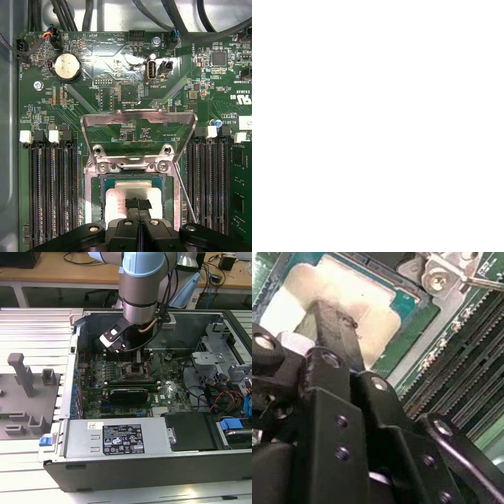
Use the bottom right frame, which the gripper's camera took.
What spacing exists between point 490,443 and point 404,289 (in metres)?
0.085

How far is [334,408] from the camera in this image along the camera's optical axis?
0.094m

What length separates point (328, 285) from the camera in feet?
0.481

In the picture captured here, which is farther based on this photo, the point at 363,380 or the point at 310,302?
the point at 310,302

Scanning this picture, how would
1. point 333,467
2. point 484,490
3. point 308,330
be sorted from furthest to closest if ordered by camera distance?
point 308,330
point 484,490
point 333,467

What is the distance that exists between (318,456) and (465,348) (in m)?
0.107

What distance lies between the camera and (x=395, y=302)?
15.6cm

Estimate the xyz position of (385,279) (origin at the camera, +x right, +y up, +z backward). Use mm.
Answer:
(2, 33, -151)

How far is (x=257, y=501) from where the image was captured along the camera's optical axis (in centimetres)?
7.0

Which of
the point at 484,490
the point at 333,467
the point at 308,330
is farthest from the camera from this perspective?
the point at 308,330

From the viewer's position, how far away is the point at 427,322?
0.168 m

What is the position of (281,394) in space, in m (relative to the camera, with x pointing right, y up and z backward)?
(-0.024, -0.004, -0.108)

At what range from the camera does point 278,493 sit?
0.244ft

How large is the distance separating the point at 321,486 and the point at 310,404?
2.5cm

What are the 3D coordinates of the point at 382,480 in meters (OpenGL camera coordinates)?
(0.001, -0.022, -0.097)

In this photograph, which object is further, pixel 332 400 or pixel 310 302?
pixel 310 302

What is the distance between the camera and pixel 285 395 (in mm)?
108

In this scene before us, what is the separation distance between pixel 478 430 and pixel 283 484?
0.440ft

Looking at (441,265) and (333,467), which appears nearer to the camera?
(333,467)

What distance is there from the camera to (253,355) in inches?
3.95

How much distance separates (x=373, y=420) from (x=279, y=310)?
5.9cm

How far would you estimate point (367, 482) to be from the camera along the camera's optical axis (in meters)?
0.080

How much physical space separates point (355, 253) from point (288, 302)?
28mm
